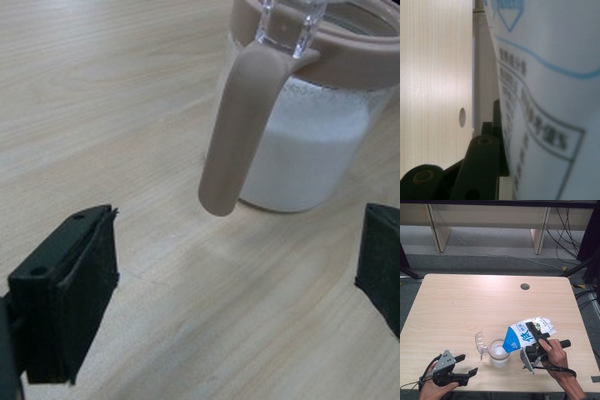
* **Euclidean distance the spot at pixel (334,338) to the jar at (310,142):** 83 millimetres
* **the spot at pixel (282,322) → the spot at pixel (214,376) length:** 37 millimetres
* **the jar at (310,142) distance from lens:** 156 millimetres
* **measured depth of the spot at pixel (209,55):** 304 millimetres
* **far object the spot at pixel (214,376) vs the spot at pixel (57,107):** the spot at pixel (57,107)
* **depth at the spot at pixel (162,282):** 153 millimetres
